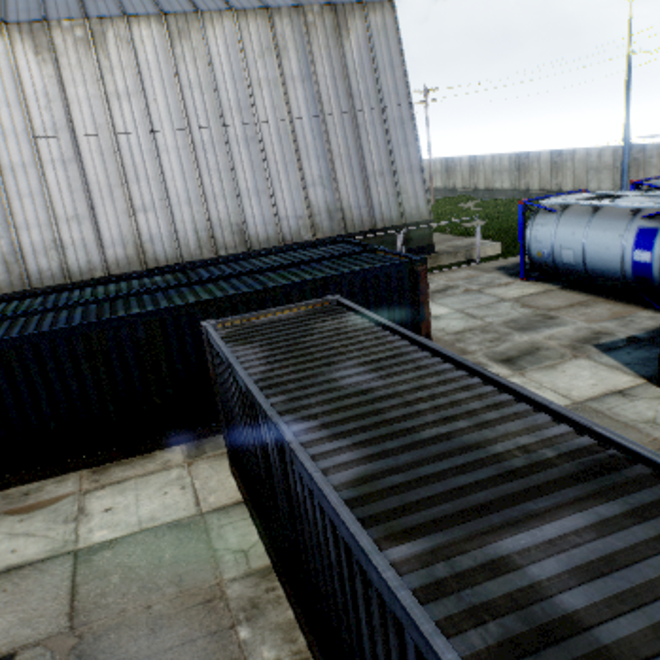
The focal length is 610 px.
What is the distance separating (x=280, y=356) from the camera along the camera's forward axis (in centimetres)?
863

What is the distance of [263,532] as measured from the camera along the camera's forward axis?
9.07 meters

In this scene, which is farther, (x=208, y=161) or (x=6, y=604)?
(x=208, y=161)

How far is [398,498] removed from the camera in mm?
4751

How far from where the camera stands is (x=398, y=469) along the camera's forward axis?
522 centimetres

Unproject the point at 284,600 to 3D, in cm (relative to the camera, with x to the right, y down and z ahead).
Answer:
(-60, 364, 790)

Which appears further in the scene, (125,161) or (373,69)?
(373,69)

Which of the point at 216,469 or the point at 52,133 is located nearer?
the point at 216,469

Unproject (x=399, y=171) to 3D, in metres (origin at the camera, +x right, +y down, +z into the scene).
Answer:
(3.18, -7.10, 27.84)

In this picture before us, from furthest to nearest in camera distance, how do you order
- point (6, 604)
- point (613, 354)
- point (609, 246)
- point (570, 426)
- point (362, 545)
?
point (609, 246), point (613, 354), point (6, 604), point (570, 426), point (362, 545)

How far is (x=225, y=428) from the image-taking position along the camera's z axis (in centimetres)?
1104

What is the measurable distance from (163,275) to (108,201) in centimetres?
884

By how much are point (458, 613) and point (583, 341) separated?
1397 cm

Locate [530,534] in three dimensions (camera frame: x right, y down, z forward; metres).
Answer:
(1.39, 1.42, 4.11)

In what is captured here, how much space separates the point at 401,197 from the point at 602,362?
1529 centimetres

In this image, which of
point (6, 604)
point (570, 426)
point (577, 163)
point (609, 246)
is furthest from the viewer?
point (577, 163)

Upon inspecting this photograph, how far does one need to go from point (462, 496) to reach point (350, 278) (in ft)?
30.1

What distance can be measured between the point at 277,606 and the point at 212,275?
9.95 metres

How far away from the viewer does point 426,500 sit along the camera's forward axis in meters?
4.70

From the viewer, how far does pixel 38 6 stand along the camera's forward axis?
24716 mm

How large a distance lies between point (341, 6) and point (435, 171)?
35.2 meters

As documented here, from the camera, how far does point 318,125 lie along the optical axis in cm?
2670

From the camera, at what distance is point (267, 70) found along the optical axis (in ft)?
85.4
